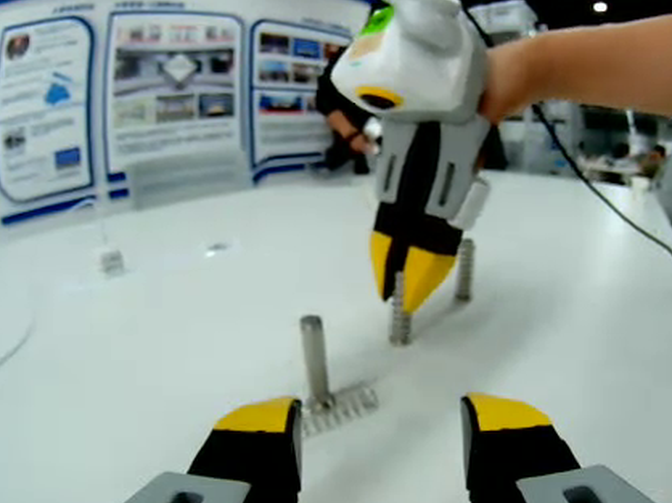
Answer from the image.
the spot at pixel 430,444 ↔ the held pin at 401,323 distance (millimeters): 99
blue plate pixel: not in the image
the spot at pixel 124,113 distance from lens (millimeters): 1622
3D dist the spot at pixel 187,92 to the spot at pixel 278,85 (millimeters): 679
